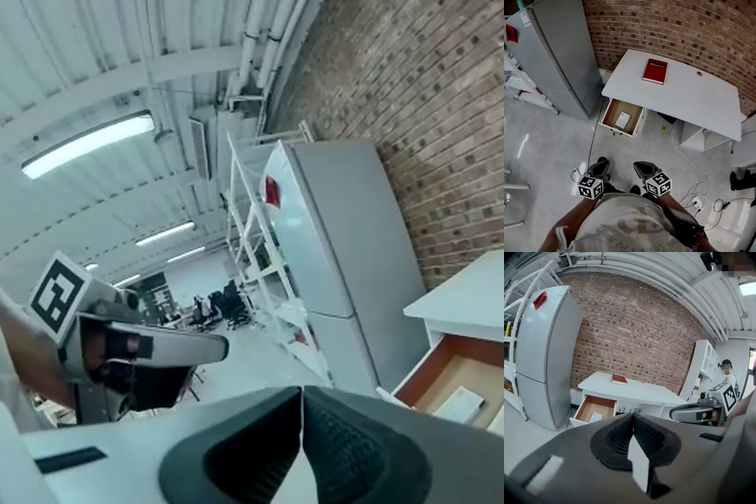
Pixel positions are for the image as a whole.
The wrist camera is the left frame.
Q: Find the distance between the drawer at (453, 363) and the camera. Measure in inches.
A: Roughly 18.1 inches.
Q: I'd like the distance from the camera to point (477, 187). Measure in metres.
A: Roughly 0.628 metres.
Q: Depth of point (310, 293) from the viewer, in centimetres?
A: Roughly 119.1 centimetres.
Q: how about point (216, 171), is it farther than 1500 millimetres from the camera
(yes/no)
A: Yes.
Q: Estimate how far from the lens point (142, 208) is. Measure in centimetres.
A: Roughly 386.4 centimetres.
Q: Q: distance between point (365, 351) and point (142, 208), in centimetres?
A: Roughly 406.6 centimetres.
